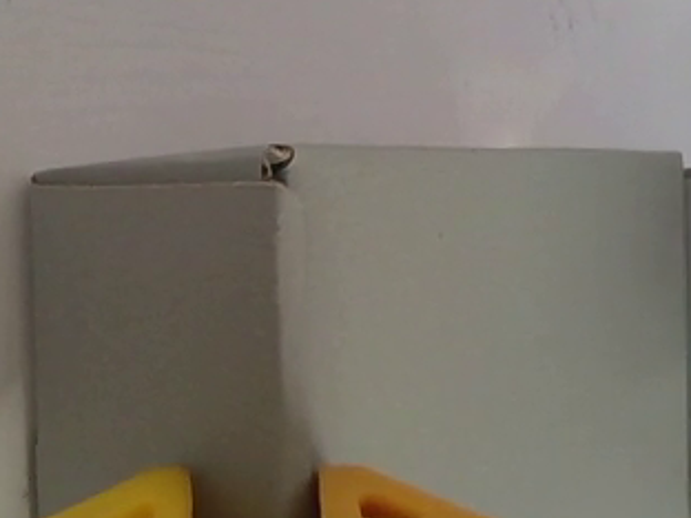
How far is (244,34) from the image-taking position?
5.67 inches

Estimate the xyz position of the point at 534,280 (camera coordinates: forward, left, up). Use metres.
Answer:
(0.138, -0.028, -0.003)

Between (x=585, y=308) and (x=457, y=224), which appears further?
(x=585, y=308)

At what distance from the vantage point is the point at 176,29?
5.04 inches

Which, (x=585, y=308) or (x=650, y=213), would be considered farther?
(x=650, y=213)

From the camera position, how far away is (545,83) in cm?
29.8

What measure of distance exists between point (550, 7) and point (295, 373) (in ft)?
0.808

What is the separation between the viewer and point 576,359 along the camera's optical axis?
0.154 metres

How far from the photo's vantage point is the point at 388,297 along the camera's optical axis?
0.334 ft

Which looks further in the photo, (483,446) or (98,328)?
(483,446)

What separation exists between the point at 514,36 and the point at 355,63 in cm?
10.7

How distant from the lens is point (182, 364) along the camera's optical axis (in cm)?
8.8

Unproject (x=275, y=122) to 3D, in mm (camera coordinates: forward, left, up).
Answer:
(154, 13, 24)

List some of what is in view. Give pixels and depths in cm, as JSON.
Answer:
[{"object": "paper box", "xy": [486, 330], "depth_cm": 12.4}]

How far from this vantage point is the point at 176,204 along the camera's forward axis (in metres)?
0.087

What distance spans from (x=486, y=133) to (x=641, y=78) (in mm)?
218

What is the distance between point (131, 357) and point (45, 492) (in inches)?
1.03

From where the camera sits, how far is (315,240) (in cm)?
9.0
